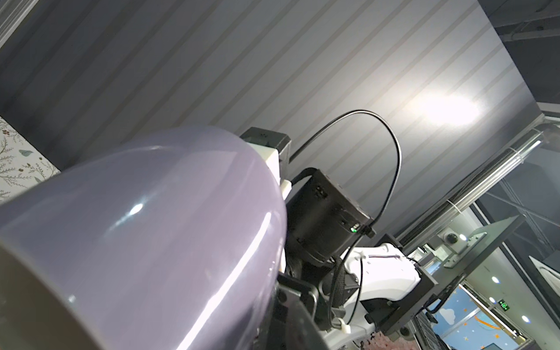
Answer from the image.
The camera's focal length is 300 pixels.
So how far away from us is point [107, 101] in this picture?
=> That's 24.1in.
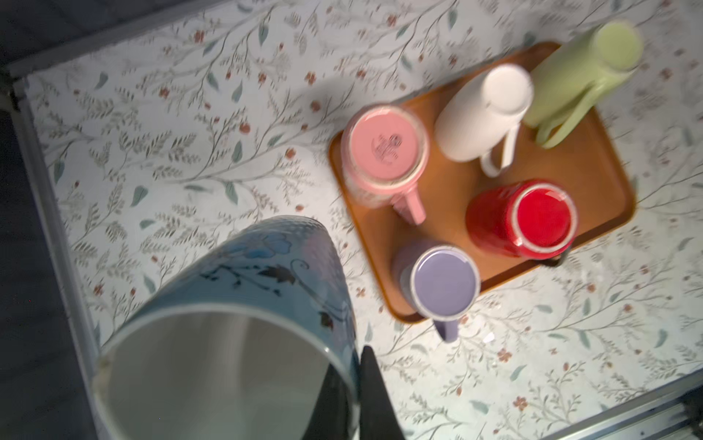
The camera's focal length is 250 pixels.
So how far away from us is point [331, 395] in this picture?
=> That's 2.8in.
